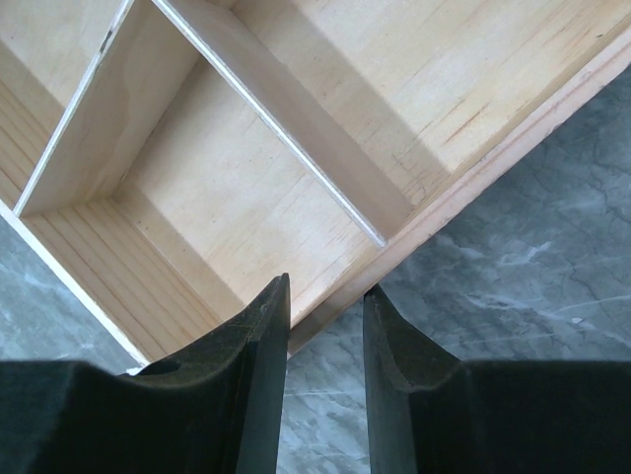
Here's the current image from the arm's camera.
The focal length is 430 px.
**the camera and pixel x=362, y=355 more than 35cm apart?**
no

